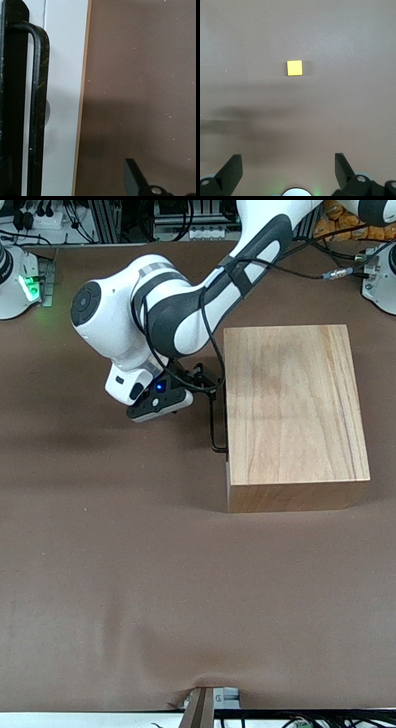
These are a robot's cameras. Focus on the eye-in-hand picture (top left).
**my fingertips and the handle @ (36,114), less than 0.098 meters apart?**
Yes.

